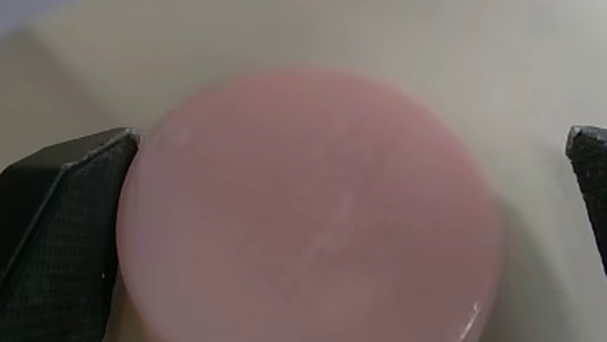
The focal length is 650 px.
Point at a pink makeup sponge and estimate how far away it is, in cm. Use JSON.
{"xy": [309, 230], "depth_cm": 9.4}
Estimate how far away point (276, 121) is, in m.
0.10
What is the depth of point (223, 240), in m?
0.09
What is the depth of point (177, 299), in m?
0.09
